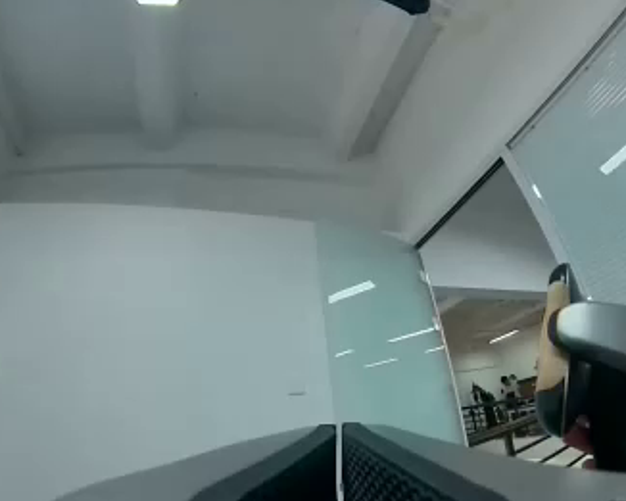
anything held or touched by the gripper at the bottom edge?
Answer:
No, the gripper doesn't appear to be holding or touching anything.
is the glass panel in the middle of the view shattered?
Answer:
No, the glass panel looks intact.
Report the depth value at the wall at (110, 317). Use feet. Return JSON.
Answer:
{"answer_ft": 4.1}
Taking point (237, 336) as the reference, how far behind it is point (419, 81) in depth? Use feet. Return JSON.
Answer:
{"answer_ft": 2.0}
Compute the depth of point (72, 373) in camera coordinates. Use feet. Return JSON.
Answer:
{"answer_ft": 3.5}
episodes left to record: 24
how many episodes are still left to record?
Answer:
24 episodes
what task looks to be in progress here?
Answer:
No clear task is visible; the camera is just tilted up at the ceiling, wall and a doorway.
